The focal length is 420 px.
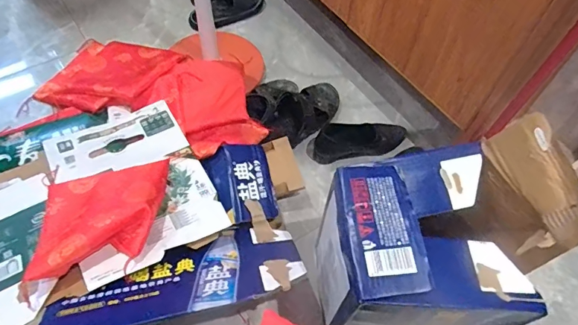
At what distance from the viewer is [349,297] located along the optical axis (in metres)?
0.56

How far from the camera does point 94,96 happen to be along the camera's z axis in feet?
3.00

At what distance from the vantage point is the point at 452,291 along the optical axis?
514 millimetres

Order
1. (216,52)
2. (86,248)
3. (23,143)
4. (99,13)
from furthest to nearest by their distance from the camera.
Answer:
1. (99,13)
2. (216,52)
3. (23,143)
4. (86,248)

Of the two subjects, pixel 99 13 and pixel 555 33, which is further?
pixel 99 13

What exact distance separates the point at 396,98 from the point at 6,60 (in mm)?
1015

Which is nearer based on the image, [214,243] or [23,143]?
[214,243]

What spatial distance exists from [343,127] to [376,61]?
9.61 inches

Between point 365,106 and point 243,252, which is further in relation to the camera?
point 365,106

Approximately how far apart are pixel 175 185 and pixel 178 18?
1.932ft

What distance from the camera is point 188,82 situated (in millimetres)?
991

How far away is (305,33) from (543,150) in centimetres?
79.7

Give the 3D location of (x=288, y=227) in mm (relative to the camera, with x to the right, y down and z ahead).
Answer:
(-1, 138, 884)

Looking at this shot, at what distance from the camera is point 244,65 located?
1.05 metres

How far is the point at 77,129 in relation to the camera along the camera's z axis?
34.84 inches

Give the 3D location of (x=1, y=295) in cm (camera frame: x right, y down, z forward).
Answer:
(-45.9, 21.2, 66.7)

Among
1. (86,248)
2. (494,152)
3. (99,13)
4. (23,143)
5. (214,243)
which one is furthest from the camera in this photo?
(99,13)

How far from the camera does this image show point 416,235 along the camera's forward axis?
54.5 centimetres

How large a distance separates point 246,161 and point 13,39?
31.18 inches

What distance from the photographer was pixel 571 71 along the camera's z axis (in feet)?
3.00

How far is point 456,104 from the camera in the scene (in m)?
0.83

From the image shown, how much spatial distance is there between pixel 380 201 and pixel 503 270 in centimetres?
18.0

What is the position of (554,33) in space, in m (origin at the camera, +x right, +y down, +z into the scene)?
(0.446, -0.216, 0.702)
